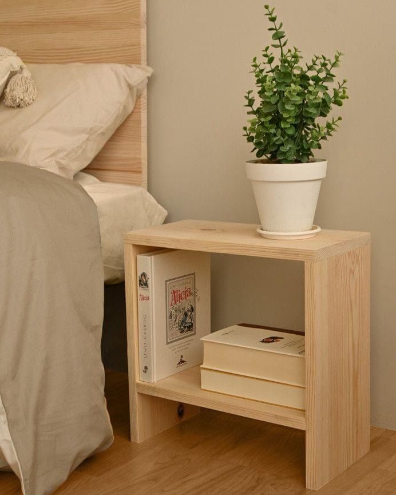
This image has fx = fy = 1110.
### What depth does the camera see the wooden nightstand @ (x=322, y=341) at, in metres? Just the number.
1.86

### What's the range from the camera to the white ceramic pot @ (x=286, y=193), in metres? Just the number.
1.90

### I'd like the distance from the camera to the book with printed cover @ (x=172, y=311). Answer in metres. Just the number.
2.09

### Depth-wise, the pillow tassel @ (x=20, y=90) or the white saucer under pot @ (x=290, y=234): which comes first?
white saucer under pot

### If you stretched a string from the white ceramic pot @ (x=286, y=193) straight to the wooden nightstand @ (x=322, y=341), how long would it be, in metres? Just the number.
0.26

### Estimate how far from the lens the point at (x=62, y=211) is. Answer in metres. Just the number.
1.90

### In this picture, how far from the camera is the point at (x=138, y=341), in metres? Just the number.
2.07

